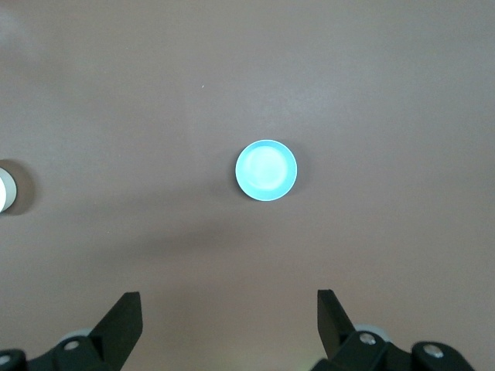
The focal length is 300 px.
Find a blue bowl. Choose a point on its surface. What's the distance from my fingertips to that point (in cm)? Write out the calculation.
Where the fingertips would meet: pixel (229, 295), depth ≈ 16.4 cm
Blue bowl: pixel (265, 171), depth ≈ 63.1 cm
Forward = object depth - fingertip depth = 63.1 - 16.4 = 46.7 cm
Right of the fingertips ≈ 4.5 cm
Down from the fingertips ≈ -9.2 cm
Total distance = √(forward² + right² + down²) = √(46.7² + 4.5² + (-9.2)²) = 47.8 cm
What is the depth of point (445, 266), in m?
0.663
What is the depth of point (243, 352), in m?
0.693
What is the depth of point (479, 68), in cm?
60.0
